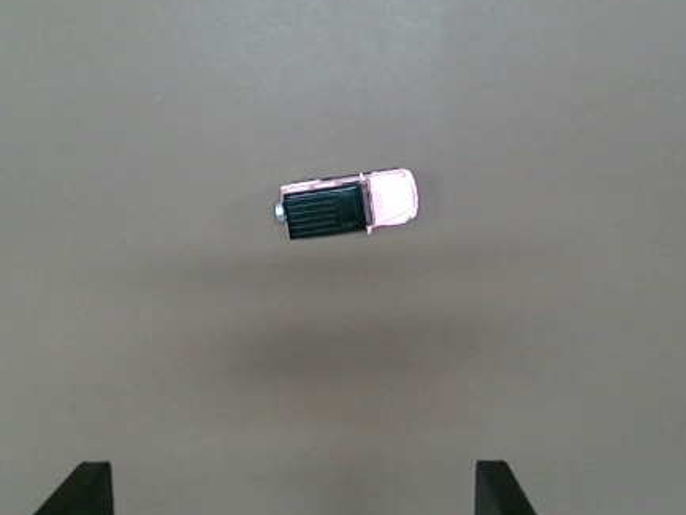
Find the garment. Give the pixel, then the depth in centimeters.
I can't find the garment in this picture.
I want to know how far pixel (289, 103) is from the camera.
Its depth is about 57.2 cm.
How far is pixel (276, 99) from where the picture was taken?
57.1 cm or so.
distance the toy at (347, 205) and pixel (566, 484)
38.5 cm
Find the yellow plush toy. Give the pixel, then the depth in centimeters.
This image doesn't seem to have a yellow plush toy in it.
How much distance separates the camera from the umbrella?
I can't see the umbrella here.
